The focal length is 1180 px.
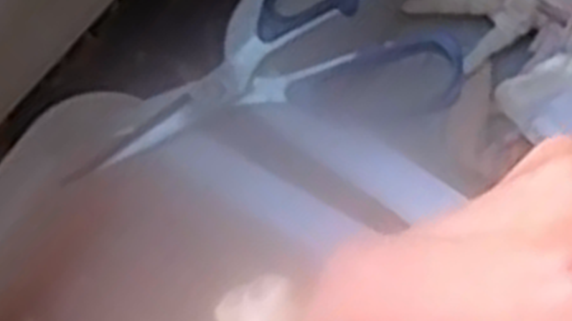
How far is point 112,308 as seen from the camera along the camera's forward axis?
0.547 m

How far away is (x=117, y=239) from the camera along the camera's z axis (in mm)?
541

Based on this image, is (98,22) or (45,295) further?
(98,22)

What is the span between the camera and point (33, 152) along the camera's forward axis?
52.6 centimetres

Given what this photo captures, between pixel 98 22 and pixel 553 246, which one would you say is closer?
pixel 553 246

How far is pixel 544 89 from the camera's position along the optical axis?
23.93 inches

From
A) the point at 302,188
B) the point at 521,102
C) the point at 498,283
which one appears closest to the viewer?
the point at 498,283

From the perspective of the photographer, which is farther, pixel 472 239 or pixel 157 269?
pixel 157 269

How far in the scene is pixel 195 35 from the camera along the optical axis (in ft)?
2.316

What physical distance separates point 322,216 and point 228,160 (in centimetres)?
5.0

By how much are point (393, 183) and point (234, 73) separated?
8.6 centimetres

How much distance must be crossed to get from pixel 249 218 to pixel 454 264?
0.329 m

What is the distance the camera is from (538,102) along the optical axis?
61.2 cm

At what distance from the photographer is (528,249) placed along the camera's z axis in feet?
0.682

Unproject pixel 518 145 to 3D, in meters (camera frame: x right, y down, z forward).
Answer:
(0.127, -0.008, 0.651)

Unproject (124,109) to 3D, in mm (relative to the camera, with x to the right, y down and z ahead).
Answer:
(-73, -23, 529)

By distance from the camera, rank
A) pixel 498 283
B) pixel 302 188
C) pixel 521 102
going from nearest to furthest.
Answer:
pixel 498 283, pixel 302 188, pixel 521 102

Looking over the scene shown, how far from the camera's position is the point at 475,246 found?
0.700 ft

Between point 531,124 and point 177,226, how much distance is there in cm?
19.9

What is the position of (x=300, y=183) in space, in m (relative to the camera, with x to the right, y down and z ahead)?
(0.007, 0.010, 0.531)

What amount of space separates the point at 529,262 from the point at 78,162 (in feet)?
1.144

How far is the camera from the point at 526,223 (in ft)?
0.704
